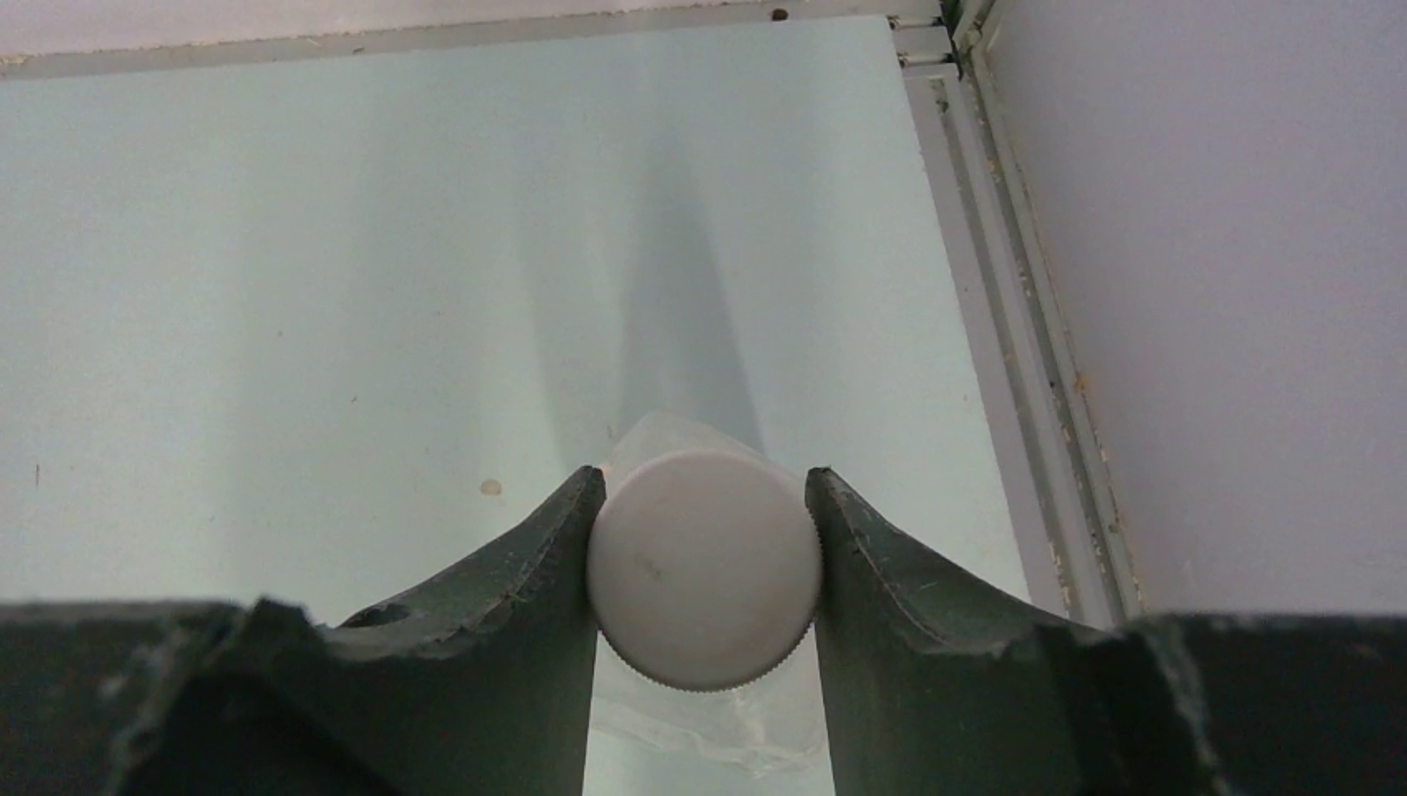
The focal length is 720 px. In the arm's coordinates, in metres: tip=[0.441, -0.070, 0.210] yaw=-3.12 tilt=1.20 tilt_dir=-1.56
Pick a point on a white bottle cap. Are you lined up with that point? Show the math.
White bottle cap: pixel (704, 572)
Where the gripper would land, going straight down: (706, 484)
Offset right in the image ≈ 0.000 m
Offset up in the image ≈ -0.020 m
Image right, in the arm's axes = (cos(yaw), sin(yaw)) = (cos(-3.12), sin(-3.12)) = (-1.000, -0.022)
Image up, in the arm's axes = (-sin(yaw), cos(yaw)) = (0.022, -1.000)
Move = offset right * image right + offset up * image up = 0.000 * (-1.000, -0.022) + (-0.020) * (0.022, -1.000) = (0.000, 0.020) m
Goal = tip + move = (0.441, -0.070) + (0.000, 0.020) = (0.441, -0.050) m
Length of the move = sqrt(0.000^2 + 0.020^2) = 0.02000 m
Lined up (within 0.02 m)? 0.02000 >= 0.02, so no
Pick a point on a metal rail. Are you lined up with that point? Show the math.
Metal rail: pixel (1012, 332)
Where the gripper would land, going straight down: (706, 484)
Offset right in the image ≈ 0.180 m
Offset up in the image ≈ 0.132 m
Image right, in the arm's axes = (cos(yaw), sin(yaw)) = (cos(-3.12), sin(-3.12)) = (-1.000, -0.022)
Image up, in the arm's axes = (-sin(yaw), cos(yaw)) = (0.022, -1.000)
Move = offset right * image right + offset up * image up = 0.180 * (-1.000, -0.022) + 0.132 * (0.022, -1.000) = (-0.177, -0.136) m
Goal = tip + move = (0.441, -0.070) + (-0.177, -0.136) = (0.264, -0.206) m
Length of the move = sqrt((-0.177)^2 + (-0.136)^2) = 0.223 m
Lined up (within 0.02 m)? 0.223 >= 0.02, so no
